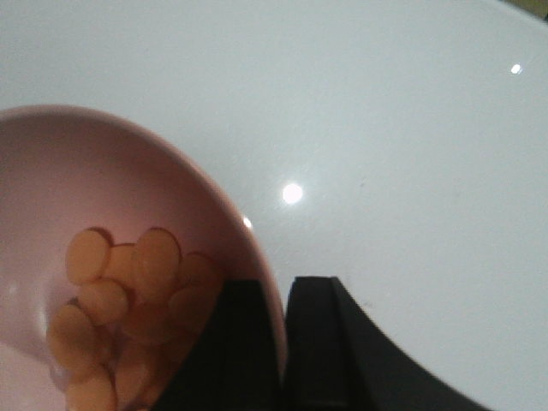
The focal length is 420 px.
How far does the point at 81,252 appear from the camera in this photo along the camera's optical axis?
0.505ft

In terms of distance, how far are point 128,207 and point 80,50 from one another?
1.115ft

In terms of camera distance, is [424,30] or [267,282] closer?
[267,282]

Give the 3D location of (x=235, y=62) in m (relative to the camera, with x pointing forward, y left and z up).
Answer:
(0.432, 0.037, 0.137)

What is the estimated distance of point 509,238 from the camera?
1.206 feet

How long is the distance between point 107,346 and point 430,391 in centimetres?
12.1

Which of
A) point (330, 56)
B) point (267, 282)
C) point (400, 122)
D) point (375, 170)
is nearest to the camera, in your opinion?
point (267, 282)

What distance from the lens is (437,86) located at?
1.436 ft

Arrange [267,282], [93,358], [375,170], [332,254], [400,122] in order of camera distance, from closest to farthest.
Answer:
1. [267,282]
2. [93,358]
3. [332,254]
4. [375,170]
5. [400,122]

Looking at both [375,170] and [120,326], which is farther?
[375,170]

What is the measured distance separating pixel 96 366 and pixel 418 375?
0.386ft

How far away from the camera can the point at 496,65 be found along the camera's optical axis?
455 mm

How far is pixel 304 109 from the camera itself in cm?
41.3

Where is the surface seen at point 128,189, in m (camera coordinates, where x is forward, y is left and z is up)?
(0.146, 0.050, 0.002)

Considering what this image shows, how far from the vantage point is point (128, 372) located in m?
0.147

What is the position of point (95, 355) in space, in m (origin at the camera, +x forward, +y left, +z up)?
(0.149, 0.062, -0.056)

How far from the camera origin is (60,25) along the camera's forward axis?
435 millimetres

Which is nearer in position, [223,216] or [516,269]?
[223,216]

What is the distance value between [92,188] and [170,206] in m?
0.027

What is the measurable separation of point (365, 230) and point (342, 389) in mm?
291

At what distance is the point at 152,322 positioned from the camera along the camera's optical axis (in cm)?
15.1

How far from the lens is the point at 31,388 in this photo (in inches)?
5.86

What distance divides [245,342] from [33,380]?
107 mm
